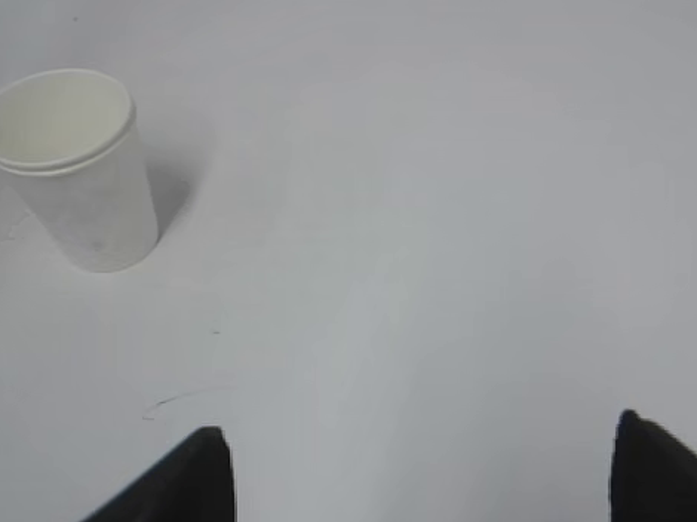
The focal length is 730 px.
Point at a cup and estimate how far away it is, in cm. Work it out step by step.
Pixel: (74, 166)
Opposite edges: (30, 210), (135, 116)
Apparent span = √((135 − 30)² + (210 − 116)²) = 141 px
Real span ≈ 7.1 cm
Depth = focal length × real span ÷ apparent span = 730 × 7.1 ÷ 141 = 36.8 cm
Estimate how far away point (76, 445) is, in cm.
34.9
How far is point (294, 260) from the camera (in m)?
0.423
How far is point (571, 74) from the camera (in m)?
0.537
